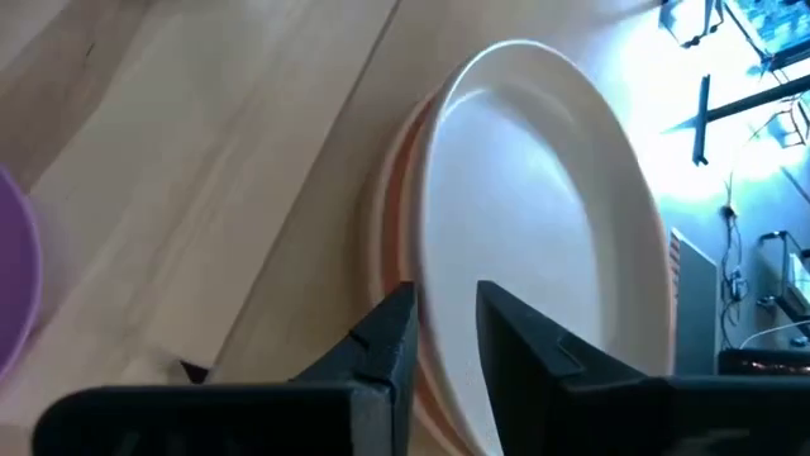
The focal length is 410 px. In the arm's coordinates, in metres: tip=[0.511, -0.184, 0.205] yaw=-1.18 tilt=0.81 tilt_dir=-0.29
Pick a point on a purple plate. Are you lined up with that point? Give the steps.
Purple plate: pixel (20, 261)
Where the gripper would land if it went straight down: (357, 307)
Gap right in the picture ≈ -0.124 m
Gap up in the picture ≈ 0.024 m
Picture right, in the arm's axes = (cos(yaw), sin(yaw)) = (cos(-1.18), sin(-1.18)) = (0.381, -0.925)
Picture up, in the arm's axes = (-sin(yaw), cos(yaw)) = (0.925, 0.381)
Move = gap right · picture right + gap up · picture up = -0.124 · (0.381, -0.925) + 0.024 · (0.925, 0.381) = (-0.025, 0.124) m
New position = tip + move = (0.511, -0.184) + (-0.025, 0.124) = (0.486, -0.060) m
Length of the move = √((-0.025)² + 0.124²) = 0.126 m
Lined up (within 0.02 m)? 0.126 ≥ 0.02, so no
